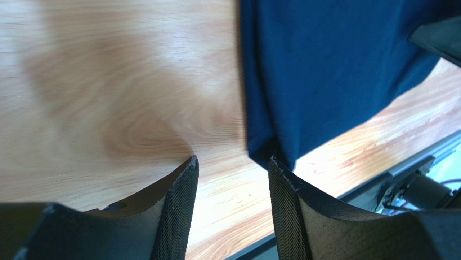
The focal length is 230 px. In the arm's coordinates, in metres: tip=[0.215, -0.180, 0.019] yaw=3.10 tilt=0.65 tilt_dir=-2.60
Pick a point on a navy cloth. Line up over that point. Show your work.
Navy cloth: pixel (333, 61)
Spot straight below the gripper: (220, 150)
Offset right in the picture ~ 0.091 m
Offset up in the picture ~ 0.050 m
Picture right, in the arm's axes = (cos(yaw), sin(yaw)) = (cos(3.10), sin(3.10)) = (-0.999, 0.042)
Picture up, in the arm's axes = (-sin(yaw), cos(yaw)) = (-0.042, -0.999)
Move = offset right * picture right + offset up * picture up = 0.091 * (-0.999, 0.042) + 0.050 * (-0.042, -0.999) = (-0.093, -0.046) m
Goal = tip + move = (0.215, -0.180) + (-0.093, -0.046) = (0.122, -0.226) m
Length of the move = sqrt((-0.093)**2 + (-0.046)**2) = 0.104 m
Lined up already (within 0.02 m)? 0.104 >= 0.02, so no
